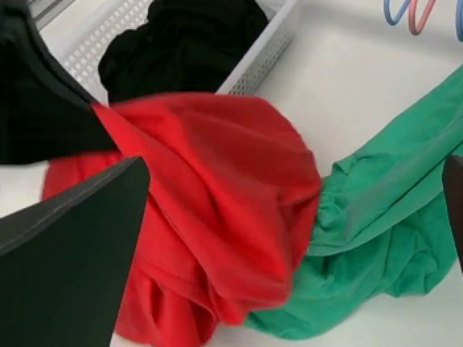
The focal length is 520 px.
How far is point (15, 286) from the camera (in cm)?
8.2
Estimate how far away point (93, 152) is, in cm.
35.9
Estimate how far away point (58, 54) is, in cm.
68.1
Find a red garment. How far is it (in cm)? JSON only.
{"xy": [236, 182], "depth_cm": 37.1}
